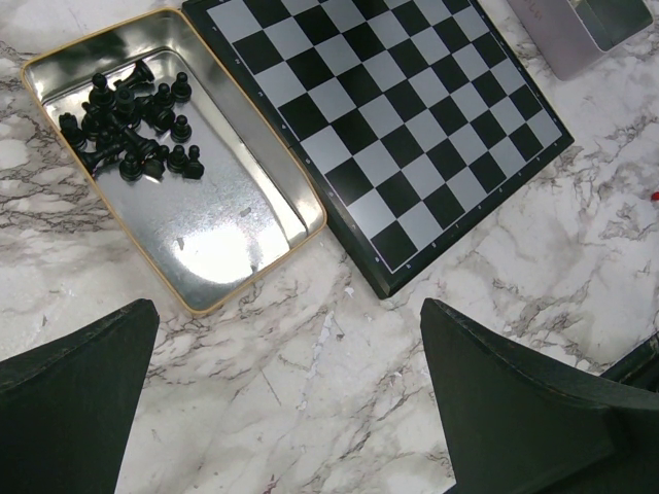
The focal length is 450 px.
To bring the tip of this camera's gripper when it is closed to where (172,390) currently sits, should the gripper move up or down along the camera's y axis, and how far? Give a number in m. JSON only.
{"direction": "down", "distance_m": 0.077}

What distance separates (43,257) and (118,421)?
22.1 centimetres

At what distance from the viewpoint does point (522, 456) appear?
81mm

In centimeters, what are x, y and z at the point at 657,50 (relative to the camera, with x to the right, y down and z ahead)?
(41.9, -25.1, 58.8)

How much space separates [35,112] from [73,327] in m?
0.154

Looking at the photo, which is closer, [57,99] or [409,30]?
[57,99]

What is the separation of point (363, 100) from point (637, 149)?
359 mm

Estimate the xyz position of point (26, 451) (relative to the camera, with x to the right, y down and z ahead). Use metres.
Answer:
(-0.055, 0.037, 0.077)

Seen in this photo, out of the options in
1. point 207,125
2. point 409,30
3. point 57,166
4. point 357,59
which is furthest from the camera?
point 409,30

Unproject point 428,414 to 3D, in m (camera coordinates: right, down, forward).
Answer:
(0.080, 0.136, 0.362)

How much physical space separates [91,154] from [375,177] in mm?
216

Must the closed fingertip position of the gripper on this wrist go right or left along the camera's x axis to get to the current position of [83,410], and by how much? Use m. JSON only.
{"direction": "left", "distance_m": 0.041}

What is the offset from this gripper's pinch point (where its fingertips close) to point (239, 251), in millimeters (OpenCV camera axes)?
(-54, -17, 185)

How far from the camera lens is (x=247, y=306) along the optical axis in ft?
1.078

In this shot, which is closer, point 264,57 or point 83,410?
point 83,410

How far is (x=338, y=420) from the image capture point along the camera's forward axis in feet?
1.098

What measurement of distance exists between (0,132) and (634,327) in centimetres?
58.8

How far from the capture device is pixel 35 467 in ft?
0.260

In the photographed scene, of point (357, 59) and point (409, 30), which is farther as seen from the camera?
point (409, 30)

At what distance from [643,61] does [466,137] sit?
333 millimetres

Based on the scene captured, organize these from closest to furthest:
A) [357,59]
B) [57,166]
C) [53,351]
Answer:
[53,351] → [57,166] → [357,59]

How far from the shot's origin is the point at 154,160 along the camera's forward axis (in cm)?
31.9

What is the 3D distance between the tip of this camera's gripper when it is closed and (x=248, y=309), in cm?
18.8

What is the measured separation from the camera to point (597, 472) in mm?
62

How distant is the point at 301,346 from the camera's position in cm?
33.7

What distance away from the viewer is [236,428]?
0.307 m

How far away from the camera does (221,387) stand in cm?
31.0
